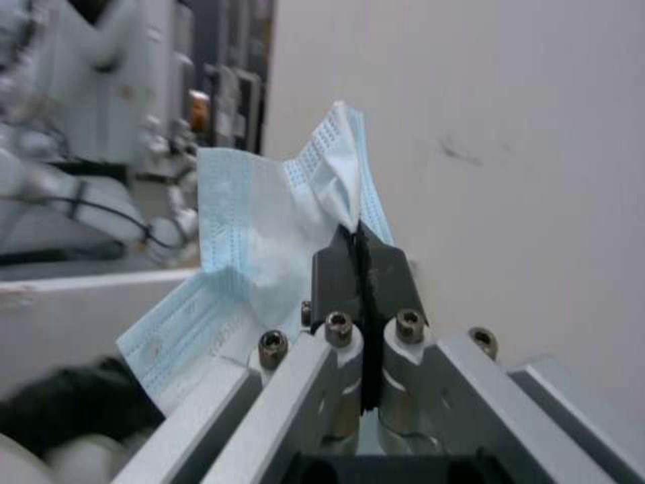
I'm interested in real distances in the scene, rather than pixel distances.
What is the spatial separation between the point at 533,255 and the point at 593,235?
105mm

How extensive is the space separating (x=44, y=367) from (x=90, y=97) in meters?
0.53

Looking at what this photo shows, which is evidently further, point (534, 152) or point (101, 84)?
point (101, 84)

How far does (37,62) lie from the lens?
67.8 cm

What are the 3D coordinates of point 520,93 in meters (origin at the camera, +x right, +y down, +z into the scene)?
(0.427, -0.242, 0.704)

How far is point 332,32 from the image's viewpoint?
131.2 cm

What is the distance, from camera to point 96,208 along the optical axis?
743 millimetres

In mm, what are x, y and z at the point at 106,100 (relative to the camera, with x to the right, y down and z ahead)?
(-553, -270, 823)

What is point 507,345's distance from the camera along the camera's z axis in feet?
2.34

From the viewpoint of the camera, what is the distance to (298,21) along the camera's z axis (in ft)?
5.08

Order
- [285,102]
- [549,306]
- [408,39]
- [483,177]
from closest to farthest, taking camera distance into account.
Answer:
[549,306] < [483,177] < [408,39] < [285,102]

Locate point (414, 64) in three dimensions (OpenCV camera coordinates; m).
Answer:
(0.267, -0.389, 0.955)

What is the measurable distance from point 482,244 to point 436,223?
14.0 cm

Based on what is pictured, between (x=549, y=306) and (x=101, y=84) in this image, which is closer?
(x=549, y=306)

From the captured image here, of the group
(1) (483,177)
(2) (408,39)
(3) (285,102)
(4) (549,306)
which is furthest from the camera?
(3) (285,102)

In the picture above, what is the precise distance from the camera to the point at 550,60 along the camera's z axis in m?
0.66

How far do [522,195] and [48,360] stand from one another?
90.2 cm

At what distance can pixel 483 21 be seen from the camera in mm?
777

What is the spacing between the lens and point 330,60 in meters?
1.33

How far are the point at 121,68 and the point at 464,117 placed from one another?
2.849 feet

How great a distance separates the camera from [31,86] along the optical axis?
26.83 inches

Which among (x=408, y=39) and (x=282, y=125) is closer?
(x=408, y=39)

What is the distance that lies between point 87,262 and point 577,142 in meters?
1.17
